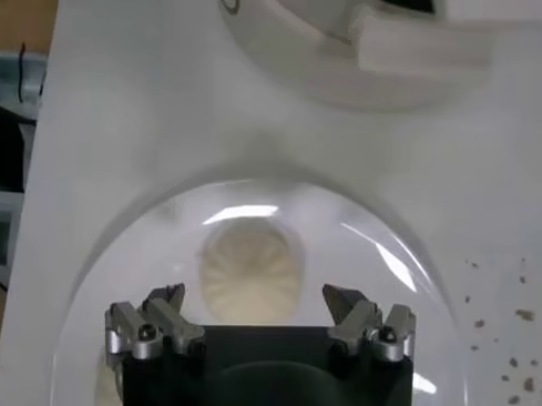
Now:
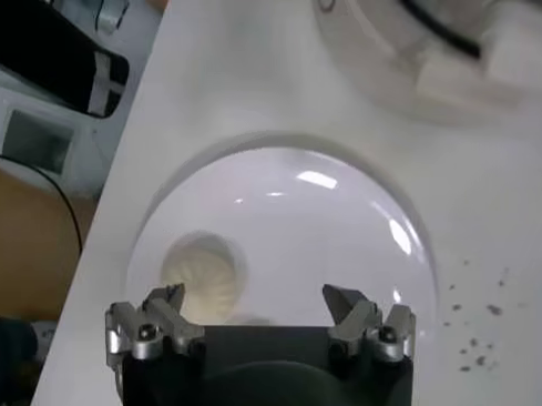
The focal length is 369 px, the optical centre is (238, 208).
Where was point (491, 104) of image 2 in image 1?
[456, 66]
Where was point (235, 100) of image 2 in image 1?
[153, 138]
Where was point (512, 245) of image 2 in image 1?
[520, 231]
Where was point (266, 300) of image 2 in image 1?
hidden
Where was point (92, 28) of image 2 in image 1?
[16, 102]
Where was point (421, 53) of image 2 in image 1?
[353, 24]
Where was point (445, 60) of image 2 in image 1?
[383, 23]
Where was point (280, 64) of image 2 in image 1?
[198, 86]
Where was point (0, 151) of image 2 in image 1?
out of view
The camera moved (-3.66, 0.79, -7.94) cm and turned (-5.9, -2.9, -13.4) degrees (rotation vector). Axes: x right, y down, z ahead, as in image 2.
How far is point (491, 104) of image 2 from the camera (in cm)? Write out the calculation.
Match in image 1: (456, 66)
Lens distortion: small
Corrected for the turn = (456, 66) rotated by (5.9, 2.9, 13.4) degrees = (525, 77)
Parallax in x = 525 - 491 = 34 px
Pixels from centre = 525 - 238 = 287 px
Depth = (focal length · move right - pixels from centre · move ahead) / parallax = (369 · (-3.66) - 287 · (-7.94)) / 34 = (-1350.54 - (-2278.78)) / 34 = 928.24 / 34 = 27.3 cm
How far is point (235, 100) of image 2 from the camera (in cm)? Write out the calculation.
Match in image 1: (153, 138)
Lens distortion: small
Corrected for the turn = (153, 138) rotated by (5.9, 2.9, 13.4) degrees = (193, 83)
Parallax in x = 193 - 235 = -42 px
Pixels from centre = 193 - 238 = -45 px
Depth = (focal length · move right - pixels from centre · move ahead) / parallax = (369 · (-3.66) - (-45) · (-7.94)) / (-42) = (-1350.54 - 357.3) / (-42) = -1707.84 / (-42) = 40.7 cm
